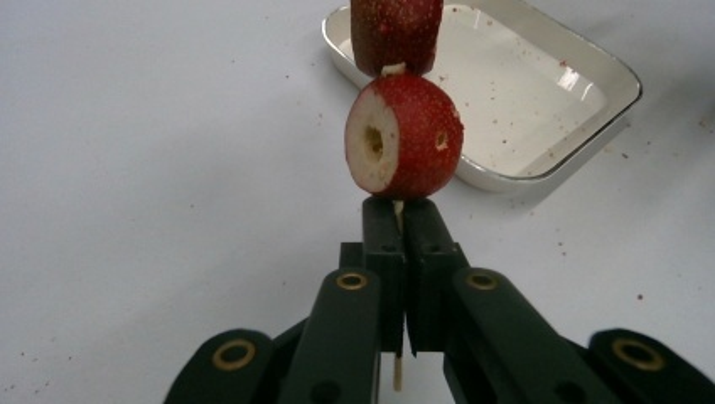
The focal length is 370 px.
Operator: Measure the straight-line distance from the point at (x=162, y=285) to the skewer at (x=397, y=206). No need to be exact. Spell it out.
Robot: Four inches
